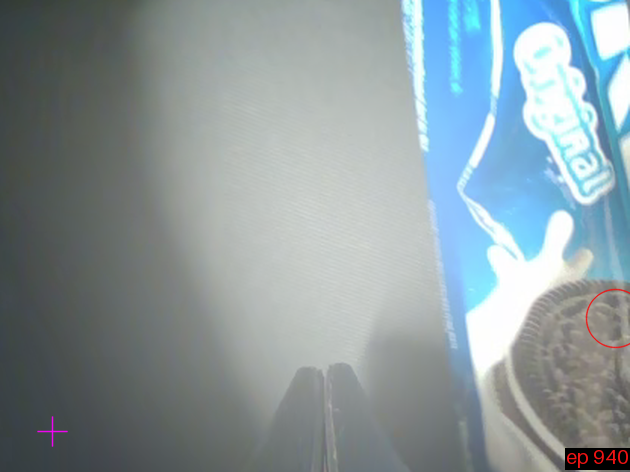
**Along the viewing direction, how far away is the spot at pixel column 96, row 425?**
12.4 centimeters

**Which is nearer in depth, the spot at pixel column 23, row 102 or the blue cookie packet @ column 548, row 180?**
the blue cookie packet @ column 548, row 180

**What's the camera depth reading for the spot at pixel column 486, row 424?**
9.3 centimeters

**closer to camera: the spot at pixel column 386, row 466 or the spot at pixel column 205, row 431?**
the spot at pixel column 386, row 466

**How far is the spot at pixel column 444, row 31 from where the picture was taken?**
9.0 centimeters

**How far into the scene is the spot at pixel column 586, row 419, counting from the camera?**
8.8 centimeters

